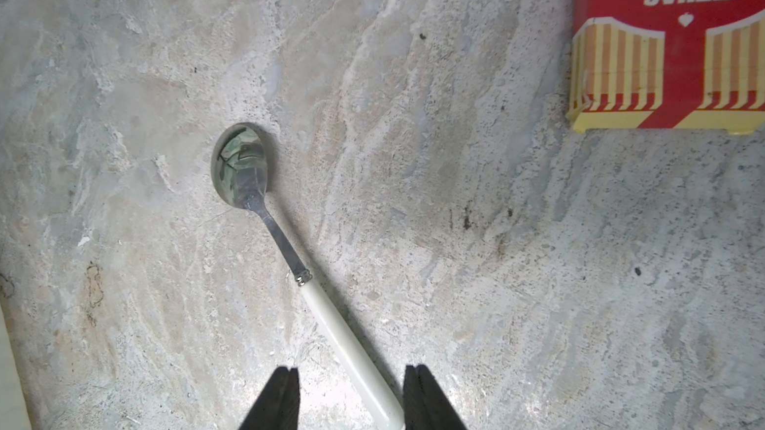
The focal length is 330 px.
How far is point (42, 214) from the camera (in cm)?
23.4
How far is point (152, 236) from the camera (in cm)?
21.0
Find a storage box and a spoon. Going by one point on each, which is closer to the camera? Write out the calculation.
Storage box: pixel (685, 28), depth ≈ 12.2 cm
Spoon: pixel (239, 157), depth ≈ 18.7 cm
Depths: 12.2 < 18.7
Closer: storage box
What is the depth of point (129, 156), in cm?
21.5
